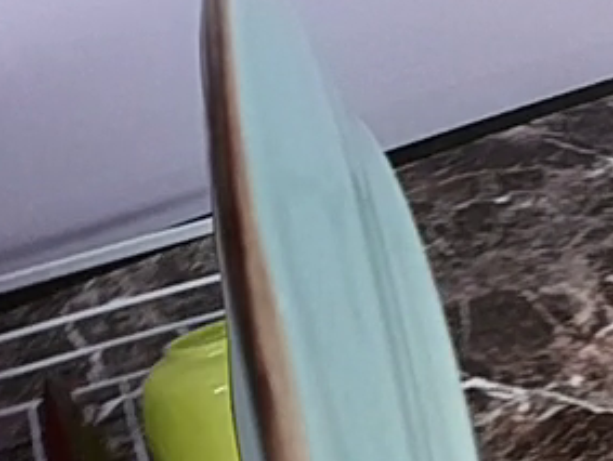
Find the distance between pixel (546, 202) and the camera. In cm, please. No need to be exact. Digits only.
56

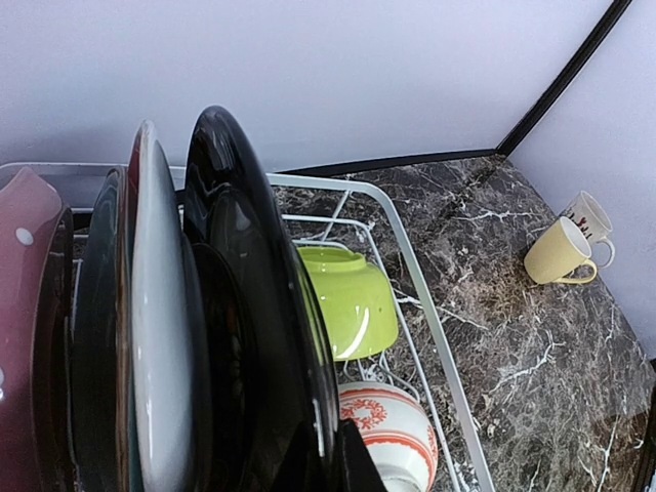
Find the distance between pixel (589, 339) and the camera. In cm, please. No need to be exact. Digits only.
50

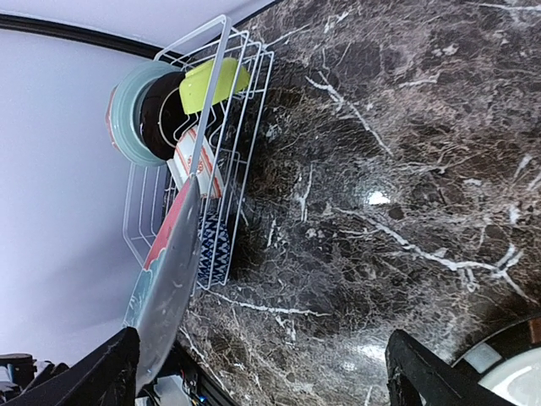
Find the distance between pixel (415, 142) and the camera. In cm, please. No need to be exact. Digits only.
25

